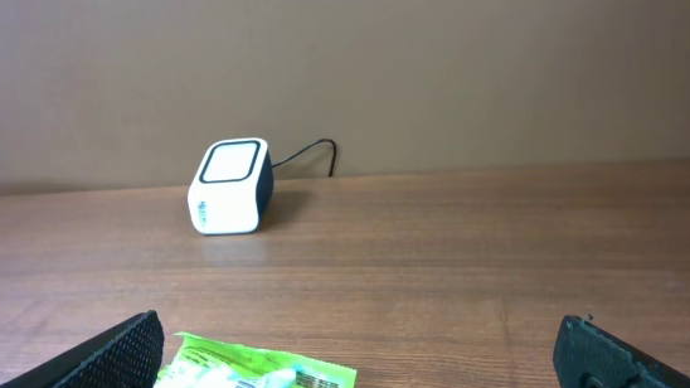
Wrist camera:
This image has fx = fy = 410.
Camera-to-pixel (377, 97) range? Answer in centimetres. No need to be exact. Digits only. 58
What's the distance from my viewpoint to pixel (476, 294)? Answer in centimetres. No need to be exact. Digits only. 37
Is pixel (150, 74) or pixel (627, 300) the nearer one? pixel (627, 300)
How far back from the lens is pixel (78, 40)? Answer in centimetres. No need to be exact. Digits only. 61
